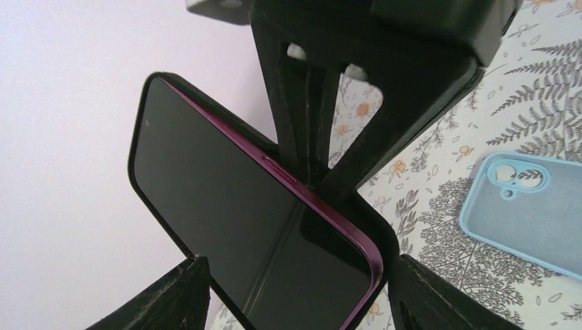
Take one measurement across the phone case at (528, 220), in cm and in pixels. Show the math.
Real size ≈ 7.9 cm
Edge pixels: (517, 256), (550, 159)
Size in the image = sqrt((550 - 517)^2 + (256 - 159)^2) = 102 px
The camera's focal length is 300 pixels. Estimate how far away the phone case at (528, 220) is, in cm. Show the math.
Depth = focal length * real size / size in the image = 300 * 7.9 / 102 = 23.2 cm
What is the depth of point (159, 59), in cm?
34.0
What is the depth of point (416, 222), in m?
0.284
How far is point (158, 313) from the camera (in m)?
0.062
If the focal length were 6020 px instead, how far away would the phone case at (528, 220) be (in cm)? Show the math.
Depth = focal length * real size / size in the image = 6020 * 7.9 / 102 = 466.3 cm
